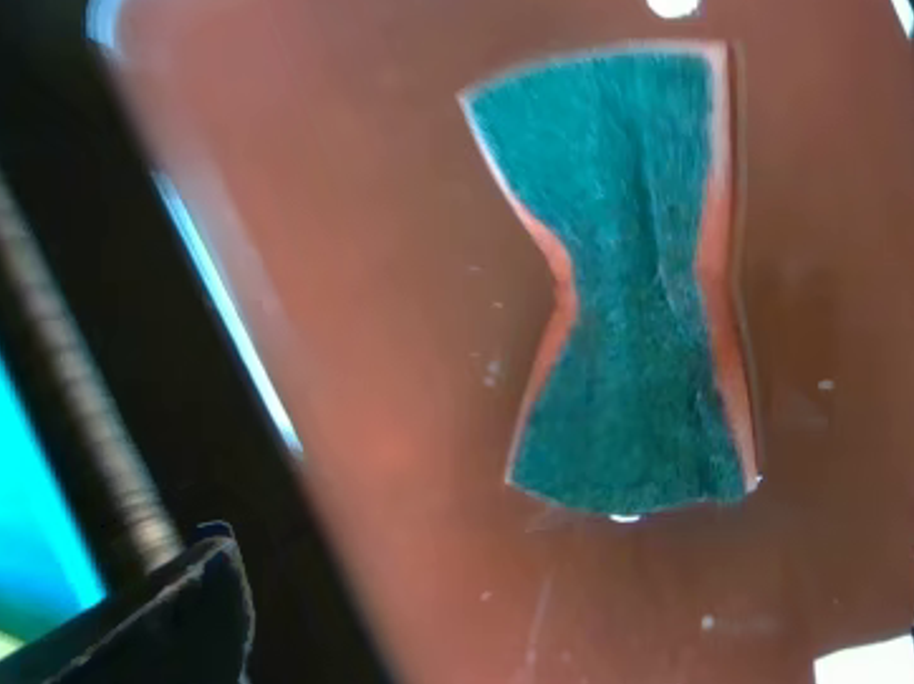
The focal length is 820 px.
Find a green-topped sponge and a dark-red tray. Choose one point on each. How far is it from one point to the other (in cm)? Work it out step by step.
Green-topped sponge: at (627, 291), depth ≈ 15.7 cm
Dark-red tray: at (887, 342), depth ≈ 18.0 cm
Offset in the image plane ≈ 6.0 cm
Depth offset = 18.0 - 15.7 = 2.3 cm
Total distance = sqrt(offset in the image plane^2 + depth offset^2) = sqrt(6.0^2 + 2.3^2) = 6.4 cm
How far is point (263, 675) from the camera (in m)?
0.170
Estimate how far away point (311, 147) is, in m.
0.190
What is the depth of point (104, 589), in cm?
19.9
